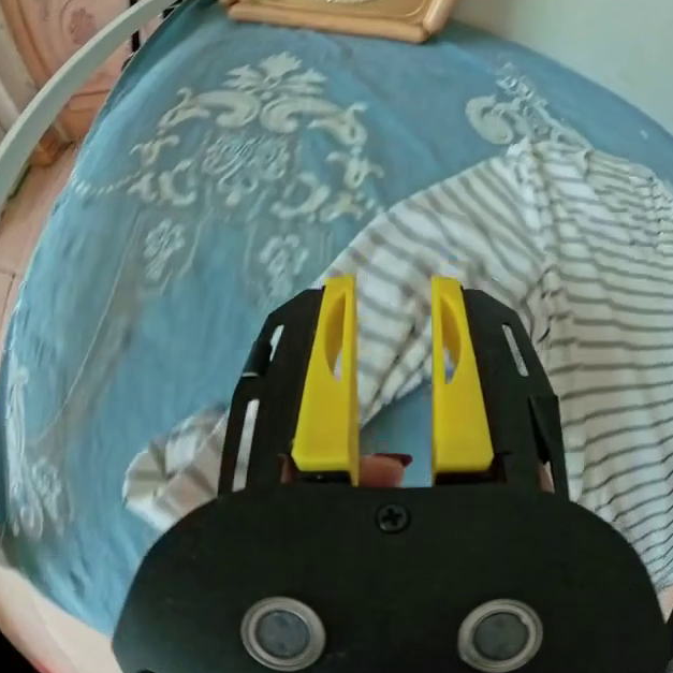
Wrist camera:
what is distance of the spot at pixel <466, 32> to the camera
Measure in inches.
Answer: Approximately 16.5 inches
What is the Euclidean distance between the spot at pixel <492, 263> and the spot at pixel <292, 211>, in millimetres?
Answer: Approximately 234 millimetres
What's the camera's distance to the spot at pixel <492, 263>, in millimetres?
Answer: Approximately 298 millimetres
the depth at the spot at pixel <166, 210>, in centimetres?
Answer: Approximately 31.2 centimetres
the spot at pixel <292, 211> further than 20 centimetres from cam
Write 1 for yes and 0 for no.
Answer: 1
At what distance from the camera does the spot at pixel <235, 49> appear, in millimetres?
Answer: Approximately 371 millimetres
